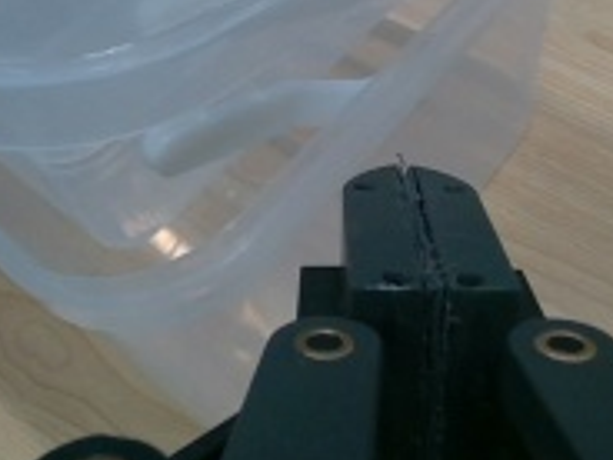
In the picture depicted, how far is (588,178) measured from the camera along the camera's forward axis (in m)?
0.253

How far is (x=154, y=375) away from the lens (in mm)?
241

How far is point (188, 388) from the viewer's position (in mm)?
232

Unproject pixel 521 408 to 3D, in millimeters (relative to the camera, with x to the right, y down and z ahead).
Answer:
(21, 17, 70)

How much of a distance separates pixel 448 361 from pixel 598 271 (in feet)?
0.560

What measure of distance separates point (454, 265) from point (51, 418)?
7.45 inches

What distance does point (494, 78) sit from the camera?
0.234 metres

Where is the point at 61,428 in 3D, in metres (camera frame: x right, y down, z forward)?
(-0.077, 0.062, 0.236)

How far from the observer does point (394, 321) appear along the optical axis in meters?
0.083

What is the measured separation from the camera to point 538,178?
25.7cm

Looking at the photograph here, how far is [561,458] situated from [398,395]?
0.025 metres

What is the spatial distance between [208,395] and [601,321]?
4.89 inches

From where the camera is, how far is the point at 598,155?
257 millimetres

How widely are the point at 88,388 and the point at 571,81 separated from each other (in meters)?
0.209

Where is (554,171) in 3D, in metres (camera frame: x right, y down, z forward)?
(0.090, -0.021, 0.257)

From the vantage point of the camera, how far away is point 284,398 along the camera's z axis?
6.7 cm

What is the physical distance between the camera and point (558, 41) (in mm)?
291

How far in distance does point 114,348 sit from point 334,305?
17.3 centimetres
